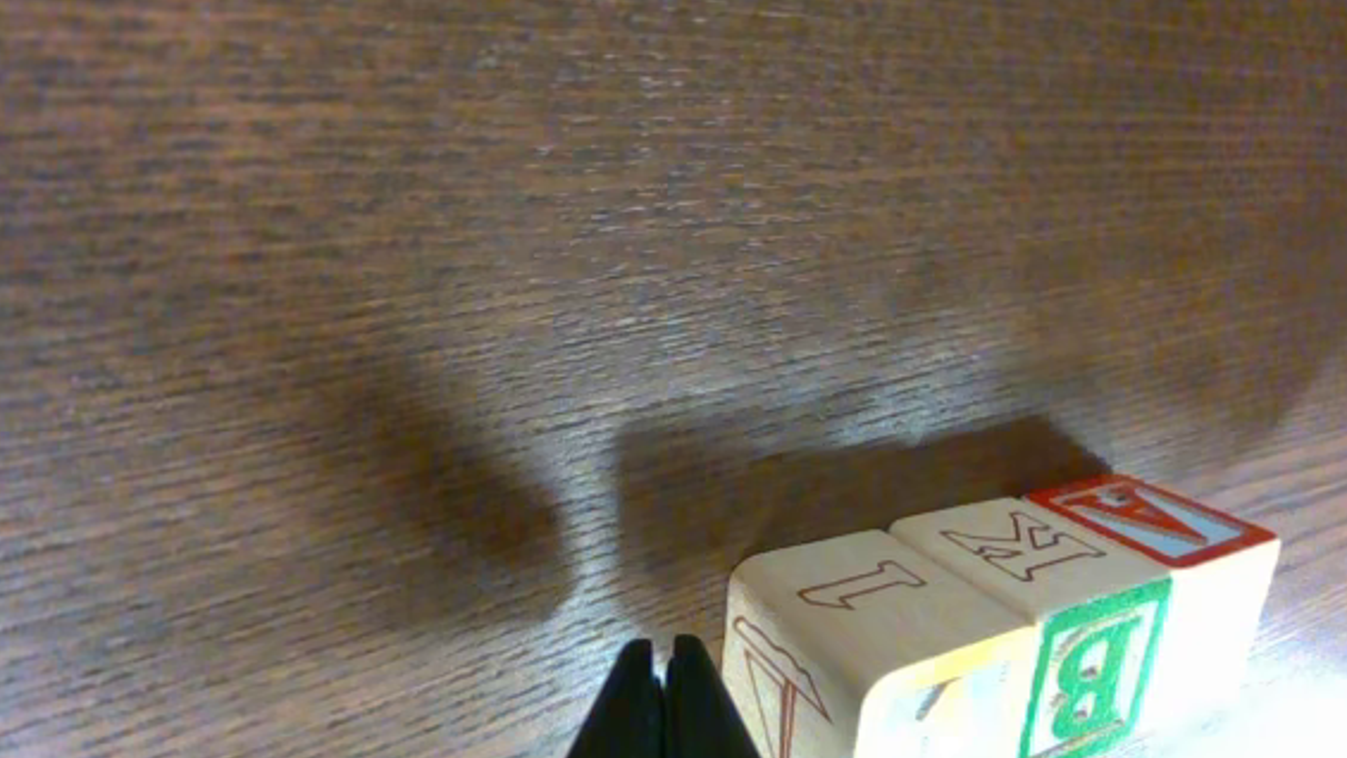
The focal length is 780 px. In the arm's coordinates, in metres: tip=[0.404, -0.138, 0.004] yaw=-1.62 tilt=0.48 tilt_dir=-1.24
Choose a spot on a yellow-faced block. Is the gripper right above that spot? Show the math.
Yellow-faced block: pixel (852, 673)
Going straight down, the gripper lands at: (616, 616)
Gap right in the picture ≈ 0.020 m
Gap up in the picture ≈ 0.003 m
Picture right, in the arm's axes = (cos(yaw), sin(yaw)) = (cos(-1.62), sin(-1.62)) = (-0.049, -0.999)
Picture up, in the arm's axes = (-sin(yaw), cos(yaw)) = (0.999, -0.049)
Move = gap right × picture right + gap up × picture up = 0.020 × (-0.049, -0.999) + 0.003 × (0.999, -0.049) = (0.002, -0.020) m
Target = tip + move = (0.404, -0.138) + (0.002, -0.020) = (0.406, -0.158) m
Length of the move = √(0.002² + (-0.020)²) = 0.02010 m
Lined up (within 0.02 m)? 0.02010 ≥ 0.02, so no
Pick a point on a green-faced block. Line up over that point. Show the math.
Green-faced block: pixel (1090, 675)
Going straight down, the gripper lands at: (616, 616)
Gap right in the picture ≈ 0.063 m
Gap up in the picture ≈ -0.009 m
Picture right, in the arm's axes = (cos(yaw), sin(yaw)) = (cos(-1.62), sin(-1.62)) = (-0.049, -0.999)
Picture up, in the arm's axes = (-sin(yaw), cos(yaw)) = (0.999, -0.049)
Move = gap right × picture right + gap up × picture up = 0.063 × (-0.049, -0.999) + (-0.009) × (0.999, -0.049) = (-0.012, -0.062) m
Target = tip + move = (0.404, -0.138) + (-0.012, -0.062) = (0.392, -0.200) m
Length of the move = √((-0.012)² + (-0.062)²) = 0.063 m
Lined up already (within 0.02 m)? 0.063 ≥ 0.02, so no
